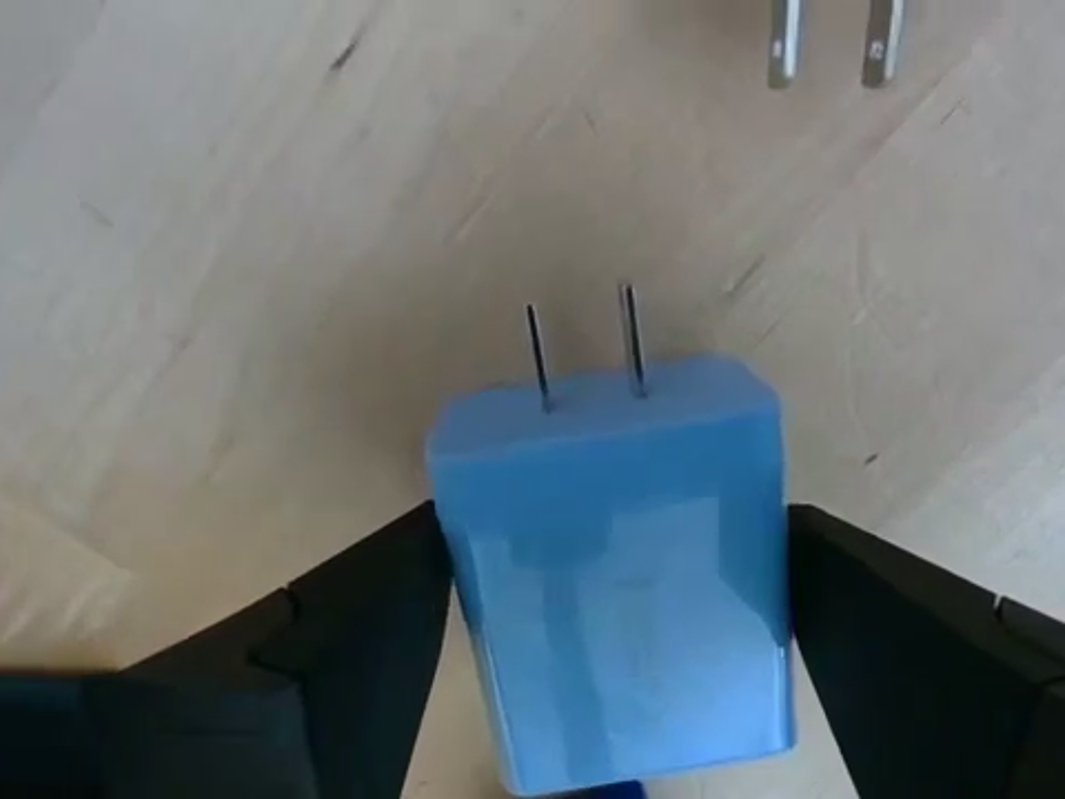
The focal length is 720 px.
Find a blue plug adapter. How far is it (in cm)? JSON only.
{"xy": [613, 564], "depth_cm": 9.1}
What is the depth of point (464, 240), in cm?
10.3
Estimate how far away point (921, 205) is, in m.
0.105
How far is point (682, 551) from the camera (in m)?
0.091
